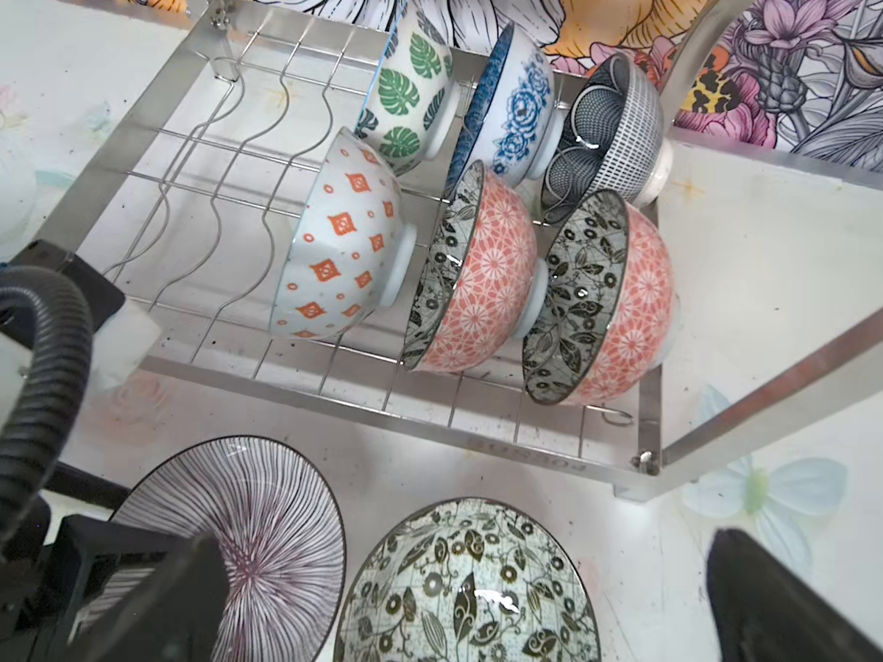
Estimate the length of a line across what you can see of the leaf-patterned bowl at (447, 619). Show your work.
Physical span ≈ 11.0 cm
Edge pixels: (347, 594), (587, 594)
Span in pixels = 587 - 347 = 240 px
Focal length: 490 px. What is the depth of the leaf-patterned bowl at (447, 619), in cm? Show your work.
Distance from the camera = focal length · physical span / span in pixels = 490 · 11.0 / 240 = 22.5 cm
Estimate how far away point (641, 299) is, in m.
0.226
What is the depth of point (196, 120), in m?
0.427
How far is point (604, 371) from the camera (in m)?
0.231
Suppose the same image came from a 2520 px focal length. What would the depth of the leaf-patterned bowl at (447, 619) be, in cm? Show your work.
Distance from the camera = focal length · physical span / span in pixels = 2520 · 11.0 / 240 = 115.5 cm
